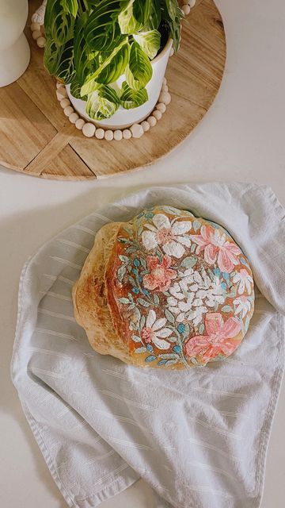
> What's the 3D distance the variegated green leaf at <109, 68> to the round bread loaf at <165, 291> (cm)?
28.0 cm
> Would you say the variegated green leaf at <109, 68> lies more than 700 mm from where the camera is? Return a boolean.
True
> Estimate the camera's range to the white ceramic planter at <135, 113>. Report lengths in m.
1.178 m
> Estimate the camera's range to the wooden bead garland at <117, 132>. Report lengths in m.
1.208 m
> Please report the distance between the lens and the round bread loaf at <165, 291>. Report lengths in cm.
108.0 cm
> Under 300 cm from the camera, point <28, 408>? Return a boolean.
True
